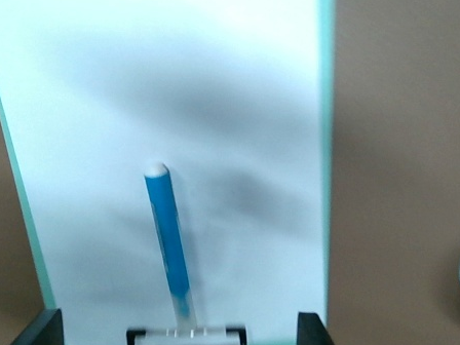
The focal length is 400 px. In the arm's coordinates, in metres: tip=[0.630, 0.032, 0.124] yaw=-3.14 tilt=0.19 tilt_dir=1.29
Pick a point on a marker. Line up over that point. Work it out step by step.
Marker: pixel (168, 237)
Where the gripper would land: (202, 208)
Gap right in the image ≈ -0.023 m
Gap up in the image ≈ -0.016 m
Image right, in the arm's axes = (cos(yaw), sin(yaw)) = (cos(-3.14), sin(-3.14)) = (-1.000, -0.002)
Image up, in the arm's axes = (-sin(yaw), cos(yaw)) = (0.002, -1.000)
Move = gap right · image right + gap up · image up = -0.023 · (-1.000, -0.002) + (-0.016) · (0.002, -1.000) = (0.023, 0.016) m
Target = tip + move = (0.630, 0.032) + (0.023, 0.016) = (0.653, 0.048) m
Distance to move = √(0.023² + 0.016²) = 0.028 m
Lined up to begin with (within 0.02 m)? 0.028 ≥ 0.02, so no
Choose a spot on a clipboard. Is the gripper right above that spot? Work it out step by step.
Clipboard: pixel (187, 84)
Where the gripper would land: (202, 208)
Gap right in the image ≈ -0.008 m
Gap up in the image ≈ 0.087 m
Image right, in the arm's axes = (cos(yaw), sin(yaw)) = (cos(-3.14), sin(-3.14)) = (-1.000, -0.002)
Image up, in the arm's axes = (-sin(yaw), cos(yaw)) = (0.002, -1.000)
Move = gap right · image right + gap up · image up = -0.008 · (-1.000, -0.002) + 0.087 · (0.002, -1.000) = (0.008, -0.087) m
Target = tip + move = (0.630, 0.032) + (0.008, -0.087) = (0.638, -0.055) m
Distance to move = √(0.008² + (-0.087)²) = 0.087 m
Lined up (within 0.02 m)? 0.087 ≥ 0.02, so no
